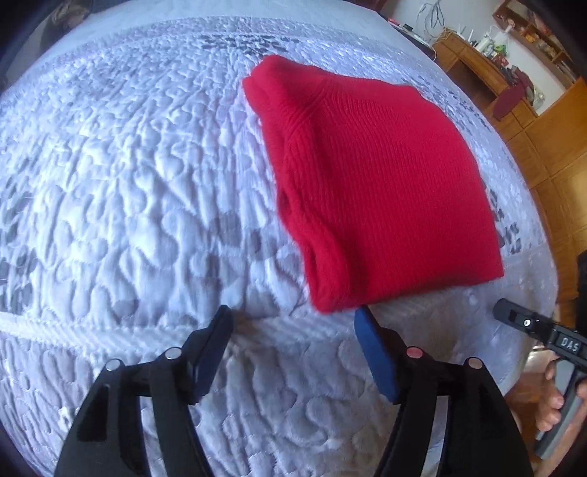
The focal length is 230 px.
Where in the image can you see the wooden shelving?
[542,44]

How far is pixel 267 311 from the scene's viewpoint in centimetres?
12.7

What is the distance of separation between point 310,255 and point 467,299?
0.550 feet

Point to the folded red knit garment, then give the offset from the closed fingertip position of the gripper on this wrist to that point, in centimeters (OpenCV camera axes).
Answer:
(374, 191), offset (5.4, -7.4, 0.9)

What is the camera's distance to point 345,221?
131 millimetres

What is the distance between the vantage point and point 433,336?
14.4cm

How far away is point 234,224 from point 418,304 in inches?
5.74

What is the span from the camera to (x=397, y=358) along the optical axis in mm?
71

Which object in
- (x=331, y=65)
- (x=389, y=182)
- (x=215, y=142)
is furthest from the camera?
(x=331, y=65)

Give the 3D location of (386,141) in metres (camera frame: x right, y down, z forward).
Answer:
(0.075, -0.086, 0.155)

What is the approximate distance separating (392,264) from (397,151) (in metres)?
0.09

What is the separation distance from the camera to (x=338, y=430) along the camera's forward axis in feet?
0.35

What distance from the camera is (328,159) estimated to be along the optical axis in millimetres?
133

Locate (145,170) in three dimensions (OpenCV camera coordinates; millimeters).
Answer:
(-111, -60, 136)

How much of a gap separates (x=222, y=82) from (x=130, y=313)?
255 mm

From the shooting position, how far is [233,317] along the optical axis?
121 mm

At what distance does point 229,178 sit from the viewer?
0.15 meters

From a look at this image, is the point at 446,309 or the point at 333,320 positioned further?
the point at 446,309
